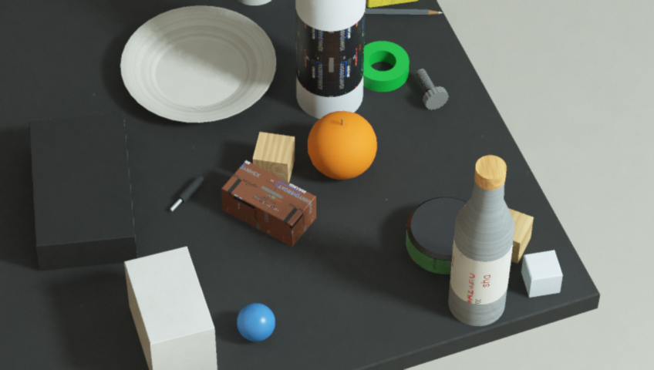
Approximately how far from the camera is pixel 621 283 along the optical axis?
340.7 centimetres

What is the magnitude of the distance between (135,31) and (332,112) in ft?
0.977

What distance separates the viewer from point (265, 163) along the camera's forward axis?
231.8cm

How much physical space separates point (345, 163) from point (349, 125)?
0.042 meters

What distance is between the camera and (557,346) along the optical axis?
3332 millimetres

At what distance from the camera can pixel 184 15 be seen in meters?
2.476

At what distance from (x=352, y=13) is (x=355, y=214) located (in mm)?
222

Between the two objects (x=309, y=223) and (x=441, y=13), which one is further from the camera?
(x=441, y=13)

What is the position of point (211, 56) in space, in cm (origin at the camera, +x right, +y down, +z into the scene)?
(-13.4, -14.9, 245.5)

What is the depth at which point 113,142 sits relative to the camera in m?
2.322

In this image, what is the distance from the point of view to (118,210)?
226.4 centimetres

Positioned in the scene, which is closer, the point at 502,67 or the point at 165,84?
the point at 165,84

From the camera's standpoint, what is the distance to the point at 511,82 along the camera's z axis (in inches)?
144.46

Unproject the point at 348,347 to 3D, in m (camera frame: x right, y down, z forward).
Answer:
(0.023, 0.170, 2.212)

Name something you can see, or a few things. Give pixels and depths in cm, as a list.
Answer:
- cube (275, 154): 232.1 cm
- ball (256, 322): 218.7 cm

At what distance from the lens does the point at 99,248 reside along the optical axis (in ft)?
7.387

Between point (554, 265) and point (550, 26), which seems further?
point (550, 26)

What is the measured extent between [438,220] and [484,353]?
108.4cm
